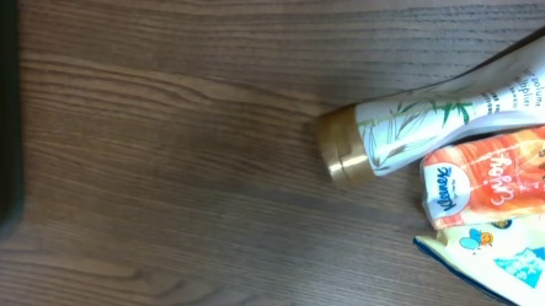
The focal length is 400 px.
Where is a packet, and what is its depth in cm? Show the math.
Location: (496, 178)
Opposite edges: (484, 139), (501, 217)
Size in the image = √((501 − 484)² + (217 − 139)²) = 80 px
Real size ≈ 4.7 cm
Distance = focal length × real size / size in the image = 400 × 4.7 / 80 = 23.5 cm
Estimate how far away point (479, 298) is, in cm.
30.1
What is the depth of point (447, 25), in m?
0.25
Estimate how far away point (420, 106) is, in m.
0.22
